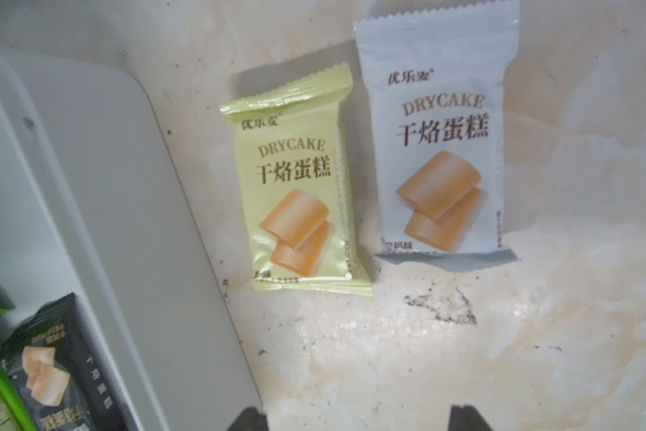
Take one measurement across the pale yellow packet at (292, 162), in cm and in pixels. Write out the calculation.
Physical size ≈ 7.5 cm
Edge pixels: (285, 84), (304, 289)
Size in pixels = √((304 − 285)² + (289 − 84)²) = 206 px
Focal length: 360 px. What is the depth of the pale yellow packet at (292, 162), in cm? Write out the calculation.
Depth = focal length × physical size ÷ size in pixels = 360 × 7.5 ÷ 206 = 13.1 cm
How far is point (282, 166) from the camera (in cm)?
14.0
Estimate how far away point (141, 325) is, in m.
0.132
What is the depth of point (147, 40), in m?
0.154
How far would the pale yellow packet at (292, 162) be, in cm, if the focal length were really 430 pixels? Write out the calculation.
Depth = focal length × physical size ÷ size in pixels = 430 × 7.5 ÷ 206 = 15.7 cm
